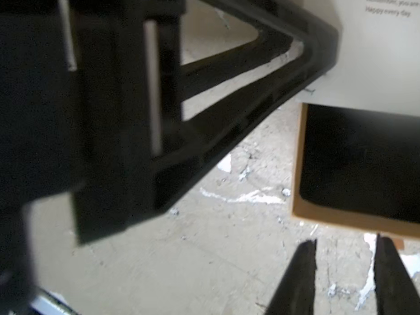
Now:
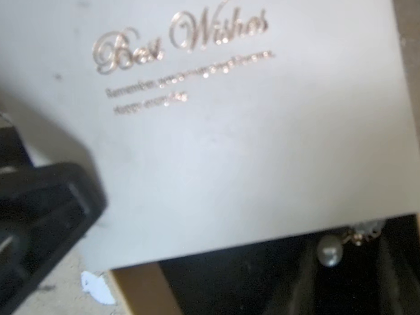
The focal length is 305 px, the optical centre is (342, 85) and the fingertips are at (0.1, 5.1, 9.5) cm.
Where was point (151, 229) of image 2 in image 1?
[351, 86]
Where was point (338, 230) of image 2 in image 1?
out of view
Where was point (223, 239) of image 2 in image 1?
[389, 105]
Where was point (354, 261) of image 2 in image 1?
out of view
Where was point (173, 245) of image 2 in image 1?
[358, 100]
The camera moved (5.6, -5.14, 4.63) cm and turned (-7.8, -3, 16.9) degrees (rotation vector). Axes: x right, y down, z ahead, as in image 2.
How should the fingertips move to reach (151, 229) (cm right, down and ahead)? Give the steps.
Match in image 1: (351, 86)
Lens distortion: small
With the camera's turn undone = (351, 86) rotated by (7.8, 3, -16.9) degrees = (361, 40)
Shift in x = 361 - 151 = 210 px
Pixels from centre = 361 - 342 = 19 px
Depth = (focal length * move right - pixels from centre * move ahead) / shift = (305 * 5.6 - 19 * 4.63) / 210 = (1708 - 87.97) / 210 = 1620.03 / 210 = 7.7 cm
Right of the camera: about -4.9 cm
Down from the camera: about 3.4 cm
Offset = (right, down, depth) - fingertips = (-4.9, 3.4, 7.7) - (0.1, 5.1, 9.5) = (-5.0, -1.7, -1.8) cm
Would closing now pinch that exact spot? no
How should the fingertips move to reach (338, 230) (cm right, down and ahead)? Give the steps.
Match in image 1: out of view, so can't triangulate
Estimated depth: about 9.3 cm
Right of the camera: about -0.1 cm
Down from the camera: about 4.1 cm
Offset = (right, down, depth) - fingertips = (-0.1, 4.1, 9.3) - (0.1, 5.1, 9.5) = (-0.2, -1.0, -0.2) cm
Would closing now pinch that exact spot? yes
